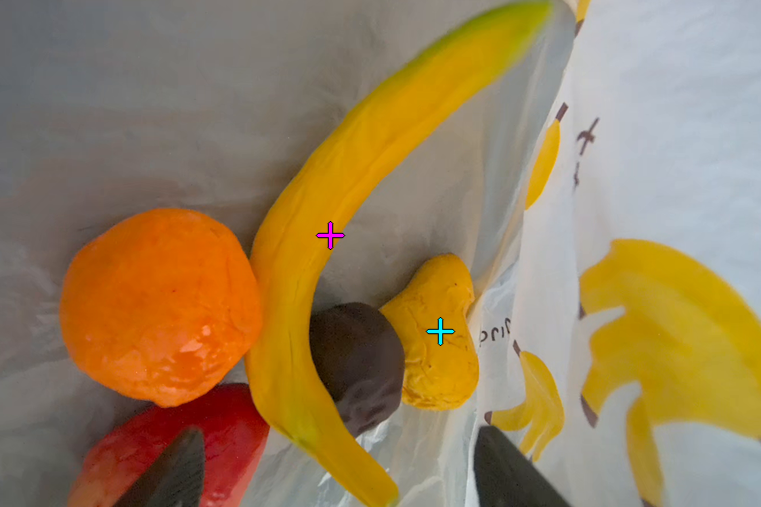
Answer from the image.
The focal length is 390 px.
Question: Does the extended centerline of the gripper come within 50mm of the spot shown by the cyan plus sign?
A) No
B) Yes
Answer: A)

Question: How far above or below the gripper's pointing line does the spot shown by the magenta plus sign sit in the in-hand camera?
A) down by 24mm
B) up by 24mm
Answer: B)

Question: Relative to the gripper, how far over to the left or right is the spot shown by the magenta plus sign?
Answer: Left by 2mm

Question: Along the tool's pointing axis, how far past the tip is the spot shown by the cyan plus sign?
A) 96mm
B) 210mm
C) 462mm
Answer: A)

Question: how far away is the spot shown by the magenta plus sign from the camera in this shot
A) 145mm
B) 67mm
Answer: A)

